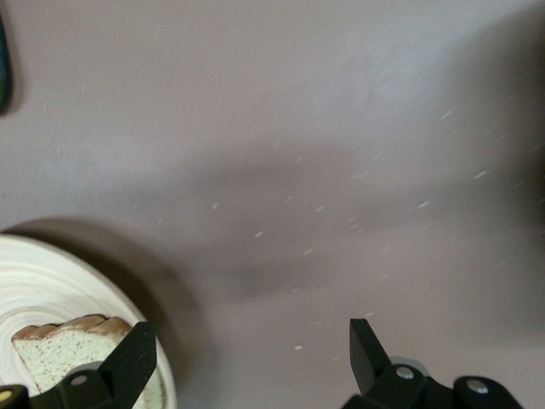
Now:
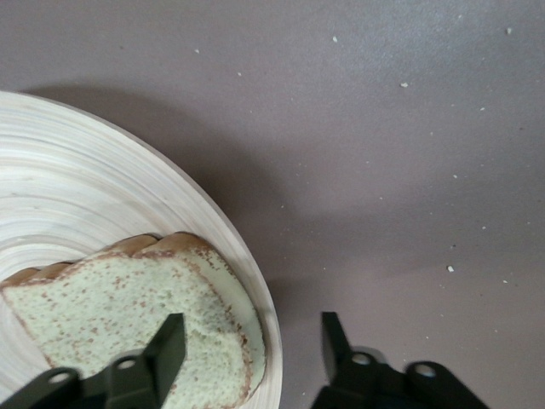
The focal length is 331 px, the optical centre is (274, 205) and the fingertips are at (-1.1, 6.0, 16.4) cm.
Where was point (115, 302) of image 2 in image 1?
[76, 356]
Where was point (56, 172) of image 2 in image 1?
[48, 276]
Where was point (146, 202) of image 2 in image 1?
[98, 298]
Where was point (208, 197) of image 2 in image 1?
[129, 302]
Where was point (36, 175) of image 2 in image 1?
[37, 276]
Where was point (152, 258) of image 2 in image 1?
[96, 334]
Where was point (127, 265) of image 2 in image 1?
[83, 336]
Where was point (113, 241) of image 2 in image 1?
[80, 315]
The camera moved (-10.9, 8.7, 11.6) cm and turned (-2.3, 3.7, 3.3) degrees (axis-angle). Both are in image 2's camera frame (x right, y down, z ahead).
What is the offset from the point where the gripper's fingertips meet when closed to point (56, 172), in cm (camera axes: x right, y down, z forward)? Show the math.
Same point in image 1: (48, 276)
Lens distortion: small
Without the rotation = (48, 276) rotated by (2.3, -3.7, -3.3) degrees = (22, 279)
Shift in y = 279 - 172 = 107 px
Pixels from centre = 279 - 205 = 74 px
Depth = (focal length * move down - pixels from centre * move ahead) / shift = (331 * 8.7 - 74 * 11.6) / 107 = (2879.7 - 858.4) / 107 = 2021.3 / 107 = 18.9 cm
Right of the camera ~ -12.6 cm
Down from the camera ~ -1.9 cm
Offset = (right, down, depth) - fingertips = (-12.6, -1.9, 18.9) - (-1.1, 6.0, 16.4) = (-11.5, -7.9, 2.5) cm
Would the fingertips close on that exact spot? no
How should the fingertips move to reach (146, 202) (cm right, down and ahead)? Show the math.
Same point in image 1: (98, 298)
Lens distortion: small
Without the rotation = (98, 298) rotated by (2.3, -3.7, -3.3) degrees = (77, 298)
Shift in y = 298 - 202 = 96 px
Pixels from centre = 298 - 205 = 93 px
Depth = (focal length * move down - pixels from centre * move ahead) / shift = (331 * 8.7 - 93 * 11.6) / 96 = (2879.7 - 1078.8) / 96 = 1800.9 / 96 = 18.8 cm
Right of the camera = (x - centre x) * depth / focal length = (146 - 274) * 18.8 / 331 = -7.3 cm
Down from the camera = (y - centre y) * depth / focal length = (202 - 205) * 18.8 / 331 = -0.2 cm
Offset = (right, down, depth) - fingertips = (-7.3, -0.2, 18.8) - (-1.1, 6.0, 16.4) = (-6.2, -6.2, 2.4) cm
Would the fingertips close on that exact spot? no
